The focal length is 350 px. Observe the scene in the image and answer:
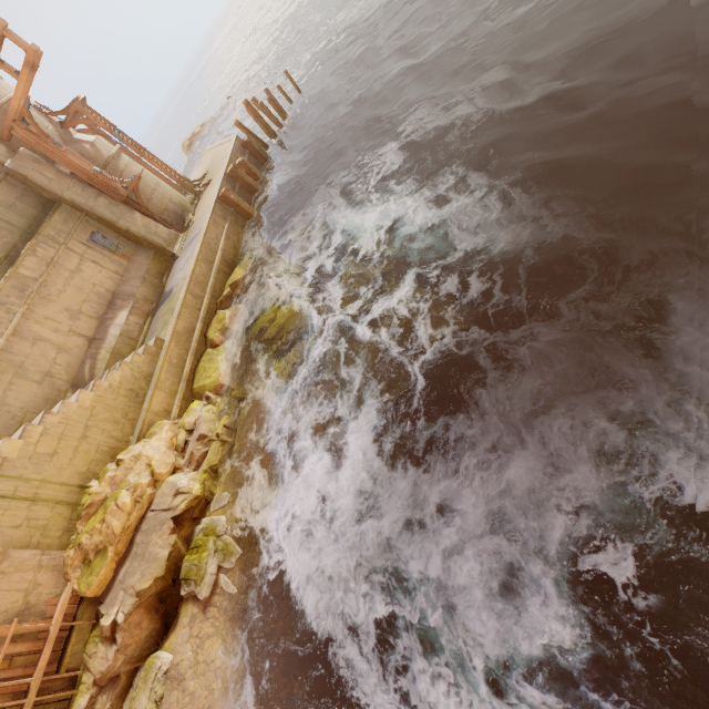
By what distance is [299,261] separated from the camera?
10.9 m

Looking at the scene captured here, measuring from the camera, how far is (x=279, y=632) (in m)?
5.82

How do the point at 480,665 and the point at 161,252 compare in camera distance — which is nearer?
the point at 480,665

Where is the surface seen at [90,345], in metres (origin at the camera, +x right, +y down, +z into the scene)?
(-8.33, -0.30, 11.18)

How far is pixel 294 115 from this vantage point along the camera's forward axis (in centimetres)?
2041

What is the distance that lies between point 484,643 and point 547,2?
13607 millimetres

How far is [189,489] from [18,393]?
5.91 meters

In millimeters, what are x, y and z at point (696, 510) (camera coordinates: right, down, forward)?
(3397, 1547, 3523)

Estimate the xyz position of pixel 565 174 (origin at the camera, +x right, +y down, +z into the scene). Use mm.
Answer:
(3867, -3299, 6496)

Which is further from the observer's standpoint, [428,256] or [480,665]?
[428,256]

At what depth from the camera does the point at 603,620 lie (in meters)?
3.66

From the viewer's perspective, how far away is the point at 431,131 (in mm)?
10094

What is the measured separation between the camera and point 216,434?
8.84 meters

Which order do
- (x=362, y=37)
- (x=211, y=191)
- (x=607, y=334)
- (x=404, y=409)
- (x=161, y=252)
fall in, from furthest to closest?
(x=362, y=37), (x=211, y=191), (x=161, y=252), (x=404, y=409), (x=607, y=334)

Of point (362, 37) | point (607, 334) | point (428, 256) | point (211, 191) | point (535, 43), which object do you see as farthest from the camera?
point (362, 37)

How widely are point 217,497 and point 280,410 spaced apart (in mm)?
2350

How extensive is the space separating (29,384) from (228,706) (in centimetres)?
933

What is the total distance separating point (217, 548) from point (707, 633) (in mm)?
7313

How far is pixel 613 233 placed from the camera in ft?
17.7

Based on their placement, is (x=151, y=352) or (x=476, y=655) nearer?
(x=476, y=655)

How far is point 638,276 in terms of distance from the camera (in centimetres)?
490

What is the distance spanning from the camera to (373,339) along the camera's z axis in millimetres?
7281

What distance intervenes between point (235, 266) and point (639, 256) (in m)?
12.1
